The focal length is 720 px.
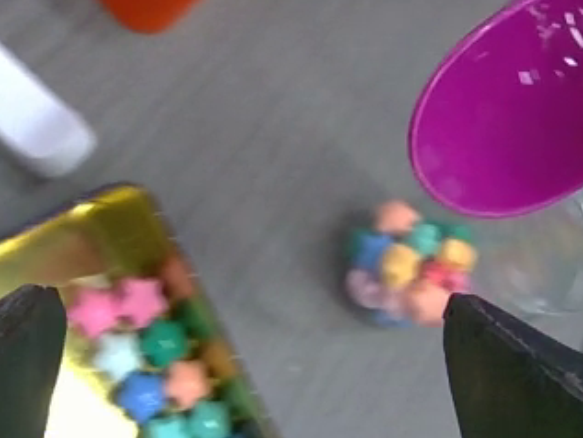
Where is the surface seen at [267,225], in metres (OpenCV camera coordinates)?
(-0.013, 0.003, 0.389)

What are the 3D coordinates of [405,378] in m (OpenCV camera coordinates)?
(0.066, 0.092, 0.422)

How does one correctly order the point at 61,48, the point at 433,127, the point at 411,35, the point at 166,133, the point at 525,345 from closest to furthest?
the point at 525,345 → the point at 433,127 → the point at 61,48 → the point at 166,133 → the point at 411,35

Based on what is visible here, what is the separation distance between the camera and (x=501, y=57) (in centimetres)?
19.0

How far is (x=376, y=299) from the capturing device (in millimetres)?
386

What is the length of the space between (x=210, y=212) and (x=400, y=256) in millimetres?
100

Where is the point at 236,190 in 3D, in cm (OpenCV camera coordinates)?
(-3.0, -1.5, 38.2)

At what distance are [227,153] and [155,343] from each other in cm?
10.9

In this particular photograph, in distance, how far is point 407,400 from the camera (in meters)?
0.421

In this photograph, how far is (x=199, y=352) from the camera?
1.097ft

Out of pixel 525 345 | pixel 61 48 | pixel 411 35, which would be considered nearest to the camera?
pixel 525 345

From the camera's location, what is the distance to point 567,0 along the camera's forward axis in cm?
19.8

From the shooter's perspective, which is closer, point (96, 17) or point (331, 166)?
point (96, 17)

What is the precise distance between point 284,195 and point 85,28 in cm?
13.5

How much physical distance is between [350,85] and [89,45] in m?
0.156

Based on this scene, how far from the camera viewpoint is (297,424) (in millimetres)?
382

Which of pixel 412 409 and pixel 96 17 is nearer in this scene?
pixel 96 17

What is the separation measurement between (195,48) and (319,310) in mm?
156

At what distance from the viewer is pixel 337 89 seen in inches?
16.78

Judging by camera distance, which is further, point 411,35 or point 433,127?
point 411,35

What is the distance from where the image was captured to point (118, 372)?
32.2 cm

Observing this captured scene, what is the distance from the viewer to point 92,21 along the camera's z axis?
0.354 metres

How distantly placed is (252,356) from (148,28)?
0.176 meters
